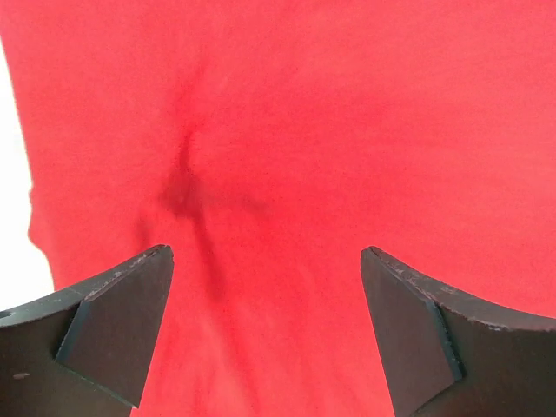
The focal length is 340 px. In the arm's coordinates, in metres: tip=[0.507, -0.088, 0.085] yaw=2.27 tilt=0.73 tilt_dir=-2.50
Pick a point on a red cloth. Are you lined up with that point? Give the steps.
Red cloth: pixel (347, 130)
Spot straight below the gripper: (265, 223)
Gap right in the image ~ 0.050 m
Gap up in the image ~ 0.057 m
Image right, in the arm's axes = (cos(yaw), sin(yaw)) = (cos(2.27), sin(2.27)) = (-0.644, 0.765)
Image up, in the arm's axes = (-sin(yaw), cos(yaw)) = (-0.765, -0.644)
Move = gap right * image right + gap up * image up = 0.050 * (-0.644, 0.765) + 0.057 * (-0.765, -0.644) = (-0.076, 0.002) m
Goal = tip + move = (0.507, -0.088) + (-0.076, 0.002) = (0.431, -0.086) m
Distance to move = sqrt((-0.076)**2 + 0.002**2) = 0.076 m
Lined up (within 0.02 m)? 0.076 >= 0.02, so no
